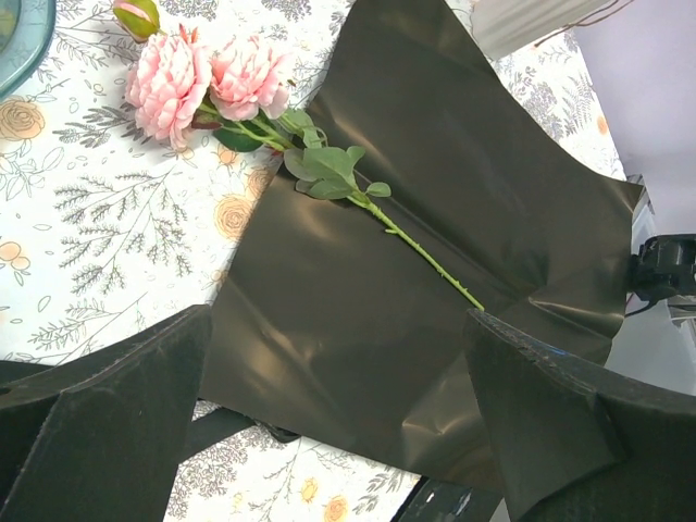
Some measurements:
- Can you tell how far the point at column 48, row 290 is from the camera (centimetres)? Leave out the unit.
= 28.2
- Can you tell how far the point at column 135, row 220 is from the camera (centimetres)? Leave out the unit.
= 31.6
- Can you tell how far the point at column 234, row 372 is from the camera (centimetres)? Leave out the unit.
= 33.3
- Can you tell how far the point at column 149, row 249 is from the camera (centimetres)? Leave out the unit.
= 32.0
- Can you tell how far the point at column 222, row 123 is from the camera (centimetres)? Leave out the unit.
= 33.9
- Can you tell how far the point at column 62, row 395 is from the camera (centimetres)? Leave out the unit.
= 7.1
